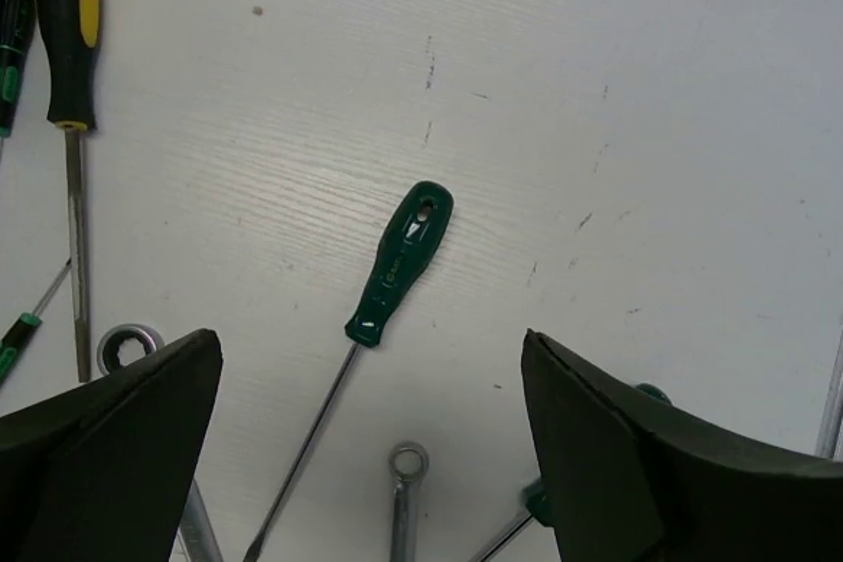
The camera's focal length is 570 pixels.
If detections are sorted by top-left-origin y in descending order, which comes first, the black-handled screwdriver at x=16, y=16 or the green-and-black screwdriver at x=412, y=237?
The green-and-black screwdriver.
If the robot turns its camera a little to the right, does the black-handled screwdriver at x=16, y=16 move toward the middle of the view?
No.
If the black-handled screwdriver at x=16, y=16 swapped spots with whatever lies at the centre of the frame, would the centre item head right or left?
Left.
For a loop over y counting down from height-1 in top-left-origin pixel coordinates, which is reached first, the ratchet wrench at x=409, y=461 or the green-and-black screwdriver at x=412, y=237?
The ratchet wrench.
